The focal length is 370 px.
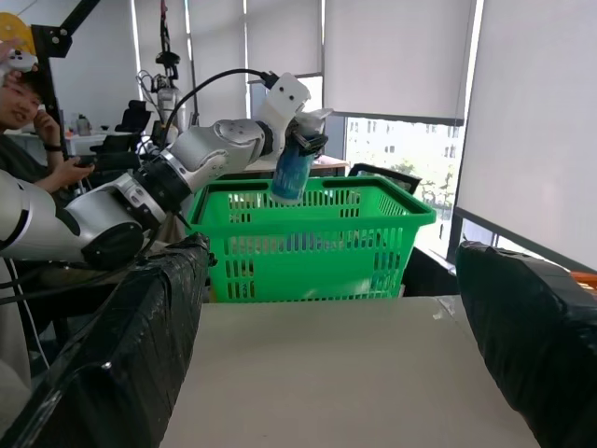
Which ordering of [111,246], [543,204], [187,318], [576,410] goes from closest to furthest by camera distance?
[576,410] < [187,318] < [111,246] < [543,204]

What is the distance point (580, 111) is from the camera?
0.788 meters

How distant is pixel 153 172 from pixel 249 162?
11.2cm

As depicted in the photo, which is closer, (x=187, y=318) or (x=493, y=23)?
(x=187, y=318)

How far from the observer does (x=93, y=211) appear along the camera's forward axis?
35.6 centimetres

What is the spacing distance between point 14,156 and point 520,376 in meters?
1.211

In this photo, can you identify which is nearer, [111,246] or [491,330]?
[491,330]

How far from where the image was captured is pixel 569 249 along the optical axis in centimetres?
83.4

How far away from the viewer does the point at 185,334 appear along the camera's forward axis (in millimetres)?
82

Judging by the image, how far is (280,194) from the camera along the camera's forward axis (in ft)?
1.979

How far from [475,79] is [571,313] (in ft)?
4.241

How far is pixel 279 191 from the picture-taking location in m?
0.598

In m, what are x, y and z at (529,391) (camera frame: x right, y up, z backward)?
(0.046, -0.033, -0.071)

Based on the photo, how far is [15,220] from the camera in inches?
11.57

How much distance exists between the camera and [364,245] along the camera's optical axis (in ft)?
1.916

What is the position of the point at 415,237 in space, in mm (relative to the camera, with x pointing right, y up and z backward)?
(191, -20, -575)

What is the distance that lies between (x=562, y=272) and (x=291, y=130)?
0.429 m

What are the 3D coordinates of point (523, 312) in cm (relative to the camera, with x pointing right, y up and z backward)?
(4.5, -1.7, -7.2)

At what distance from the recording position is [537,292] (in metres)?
0.069

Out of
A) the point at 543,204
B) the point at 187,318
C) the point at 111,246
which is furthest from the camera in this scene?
the point at 543,204

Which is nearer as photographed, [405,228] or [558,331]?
[558,331]

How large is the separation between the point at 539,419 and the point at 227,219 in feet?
2.445
